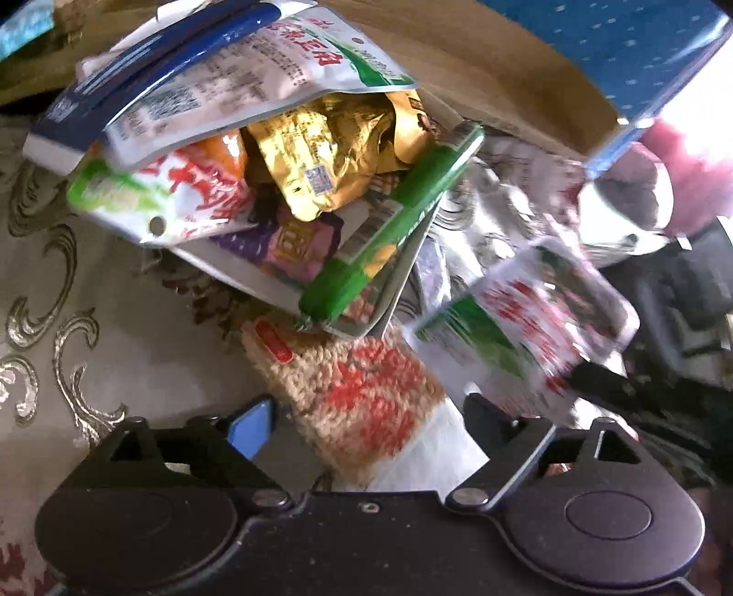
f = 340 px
**What's the range from the camera to the tan rice-cracker packet at (x=362, y=399)?
A. 26.5 centimeters B. 15.5 centimeters C. 9.0 centimeters**
B

**From this vantage point, how far off is the spot at (x=489, y=216)?
A. 27.4 centimeters B. 18.6 centimeters C. 40.5 centimeters D. 59.8 centimeters**
A

**What's the camera's distance to the green corn stick at (x=394, y=220)?
A. 27.1 centimeters B. 13.8 centimeters**
B

